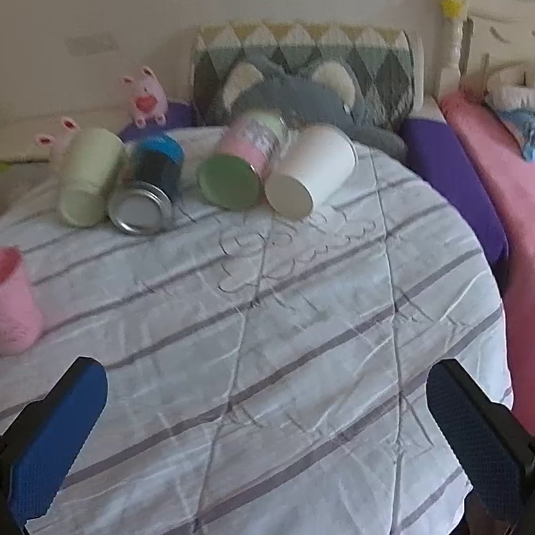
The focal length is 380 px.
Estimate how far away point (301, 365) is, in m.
0.247
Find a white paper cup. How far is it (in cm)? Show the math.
Pixel: (318, 163)
Opposite edges: (284, 154), (336, 190)
Size in the image = sqrt((336 - 284)**2 + (190 - 154)**2) = 63 px
Physical size ~ 6.1 cm
Distance from the camera = focal length * physical size / size in the image = 380 * 6.1 / 63 = 36.8 cm
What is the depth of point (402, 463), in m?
0.188
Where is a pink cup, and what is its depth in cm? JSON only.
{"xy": [4, 320], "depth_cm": 23.3}
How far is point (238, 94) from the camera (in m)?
0.996
